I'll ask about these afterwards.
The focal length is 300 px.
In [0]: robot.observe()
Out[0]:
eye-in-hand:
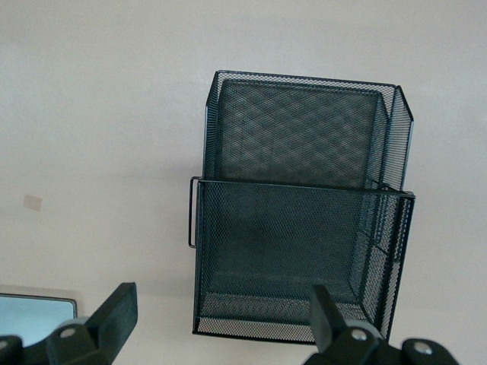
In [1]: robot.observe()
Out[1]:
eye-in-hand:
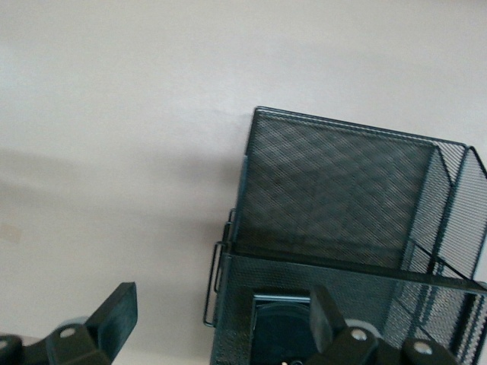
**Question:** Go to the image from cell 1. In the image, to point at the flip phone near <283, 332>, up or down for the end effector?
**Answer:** Down

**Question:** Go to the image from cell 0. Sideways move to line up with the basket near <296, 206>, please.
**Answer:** 9.9 cm right

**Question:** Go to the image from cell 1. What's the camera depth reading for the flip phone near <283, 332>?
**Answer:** 28.2 cm

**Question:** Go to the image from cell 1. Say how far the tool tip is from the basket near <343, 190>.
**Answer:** 28.0 cm

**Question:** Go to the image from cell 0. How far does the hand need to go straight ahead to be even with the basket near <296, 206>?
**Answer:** 32.0 cm

